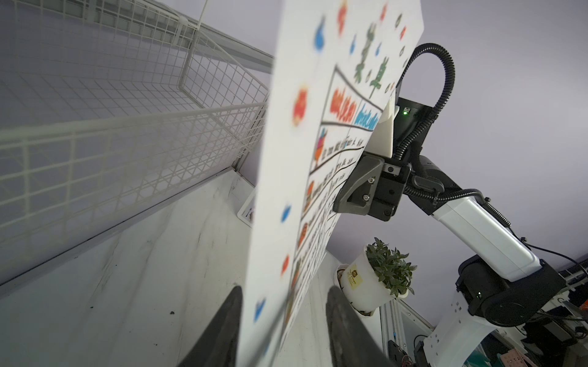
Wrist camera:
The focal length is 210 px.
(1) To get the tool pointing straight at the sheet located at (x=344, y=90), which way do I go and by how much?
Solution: Move 1.9 cm to the right and 8.2 cm up.
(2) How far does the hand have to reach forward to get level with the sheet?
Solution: Something like 1.7 cm.
